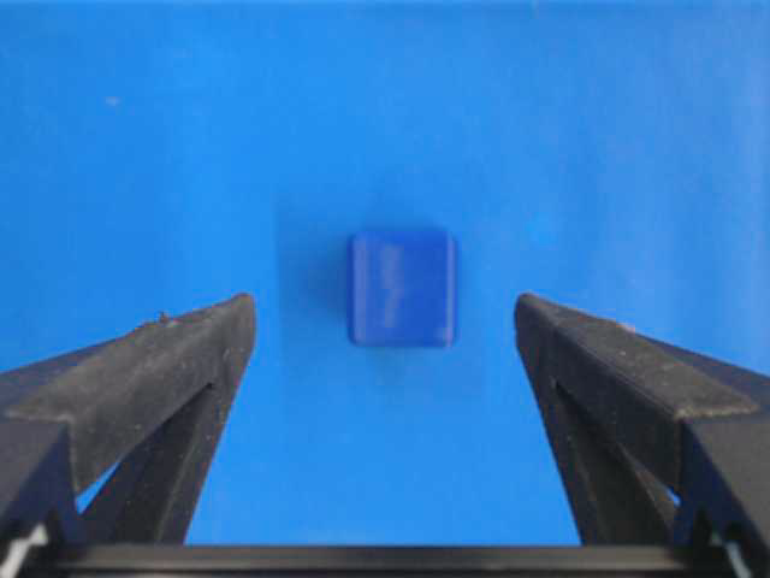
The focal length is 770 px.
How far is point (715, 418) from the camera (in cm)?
9.1
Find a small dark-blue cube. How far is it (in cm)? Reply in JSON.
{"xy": [402, 287], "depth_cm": 26.2}
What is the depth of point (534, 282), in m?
0.30
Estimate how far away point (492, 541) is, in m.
0.31
